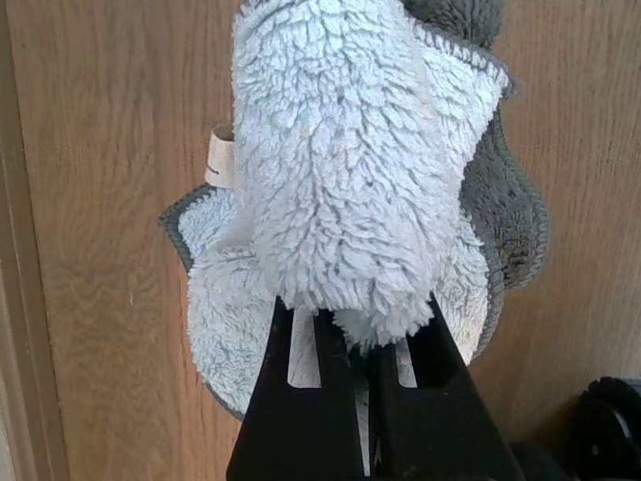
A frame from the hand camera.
<question>depth of pixel column 535, row 436
Reply in plain English.</question>
<answer>571 mm from the camera.</answer>
<question>Depth of pixel column 63, row 96 from the viewer? Reply in plain English.</question>
<answer>That's 424 mm.</answer>
<question>Find the depth of pixel column 538, row 362. Reply in plain English.</question>
<answer>About 537 mm from the camera.</answer>
